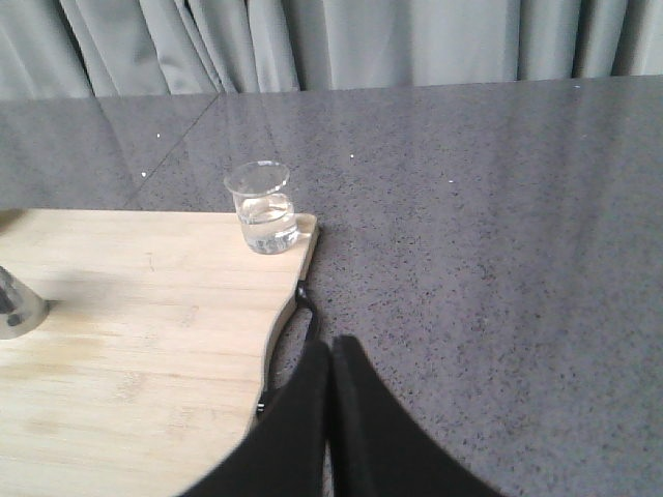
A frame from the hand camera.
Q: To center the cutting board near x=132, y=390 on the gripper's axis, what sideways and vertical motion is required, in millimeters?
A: left by 122 and down by 125
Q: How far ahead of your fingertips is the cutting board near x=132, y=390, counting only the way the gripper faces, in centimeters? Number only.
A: 16.0
